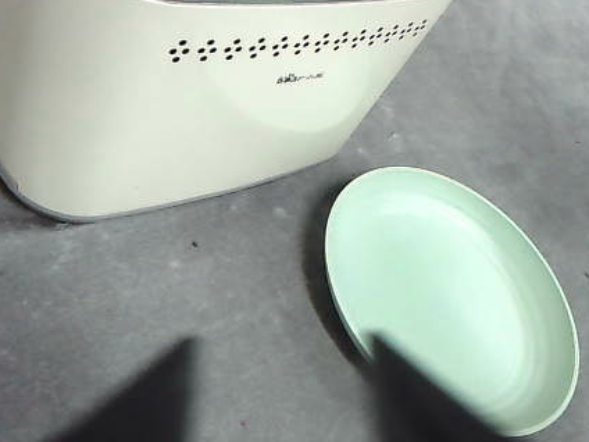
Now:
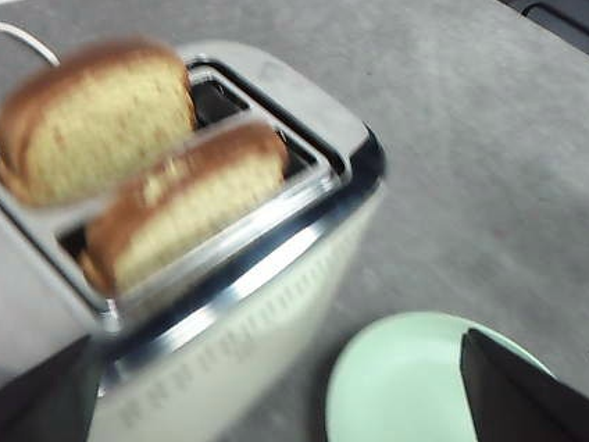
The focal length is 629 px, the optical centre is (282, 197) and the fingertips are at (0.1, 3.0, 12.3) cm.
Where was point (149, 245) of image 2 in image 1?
out of view
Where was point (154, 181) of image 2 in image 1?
out of view
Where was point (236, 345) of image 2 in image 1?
[285, 56]
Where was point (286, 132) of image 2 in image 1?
out of view
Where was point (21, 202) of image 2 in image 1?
out of view
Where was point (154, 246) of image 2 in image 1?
out of view
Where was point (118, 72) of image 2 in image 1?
out of view
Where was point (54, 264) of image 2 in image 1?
out of view
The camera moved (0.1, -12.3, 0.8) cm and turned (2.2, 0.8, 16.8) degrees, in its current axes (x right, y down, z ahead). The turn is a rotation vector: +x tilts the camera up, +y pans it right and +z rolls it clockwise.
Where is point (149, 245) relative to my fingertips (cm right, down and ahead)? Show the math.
Same point in image 1: out of view, so can't triangulate
Estimated depth ≈ 25.4 cm
Right of the camera = (x − centre x) × depth / focal length = (149 − 282) × 25.4 / 629 = -5.4 cm
Down from the camera = (y − centre y) × depth / focal length = (245 − 197) × 25.4 / 629 = 1.9 cm
Offset = (right, down, depth) − fingertips = (-5.4, 1.9, 25.4) − (0.1, 3.0, 12.3) = (-5.5, -1.1, 13.1) cm
Between the fingers? no
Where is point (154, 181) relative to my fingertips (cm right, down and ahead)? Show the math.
Same point in image 1: out of view, so can't triangulate
Estimated depth ≈ 24.8 cm
Right of the camera = (x − centre x) × depth / focal length = (154 − 282) × 24.8 / 629 = -5.0 cm
Down from the camera = (y − centre y) × depth / focal length = (181 − 197) × 24.8 / 629 = -0.6 cm
Offset = (right, down, depth) − fingertips = (-5.0, -0.6, 24.8) − (0.1, 3.0, 12.3) = (-5.1, -3.6, 12.5) cm
Between the fingers? no
